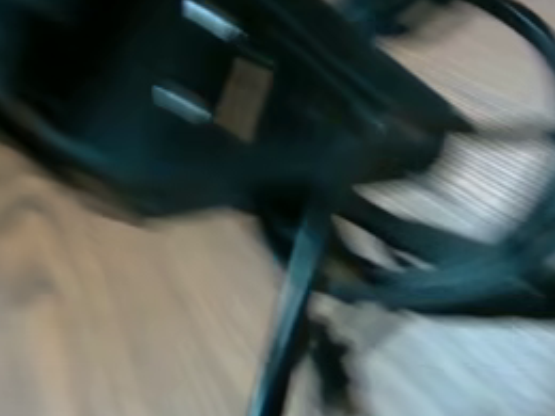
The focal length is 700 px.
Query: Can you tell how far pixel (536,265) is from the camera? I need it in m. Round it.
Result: 0.13 meters
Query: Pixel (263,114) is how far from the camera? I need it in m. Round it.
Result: 0.16 meters
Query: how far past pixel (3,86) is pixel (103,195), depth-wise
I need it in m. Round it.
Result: 0.03 meters
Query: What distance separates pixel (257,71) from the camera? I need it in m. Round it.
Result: 0.16 meters
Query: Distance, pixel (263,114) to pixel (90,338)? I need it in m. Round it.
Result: 0.34 meters
